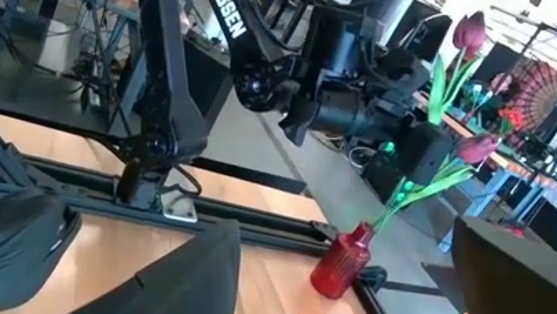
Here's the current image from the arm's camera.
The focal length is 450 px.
> What's the camera's distance to the surface at [37, 58]?
It's 2.45 m away.
> What's the camera's distance to the surface at [373, 267]?
It's 0.77 m away.
> What's the camera's distance to the surface at [204, 95]?
It's 2.67 m away.
> What's the camera's distance to the surface at [370, 211]?
It's 3.41 m away.
> What's the camera's distance to the surface at [212, 192]?
It's 0.78 m away.
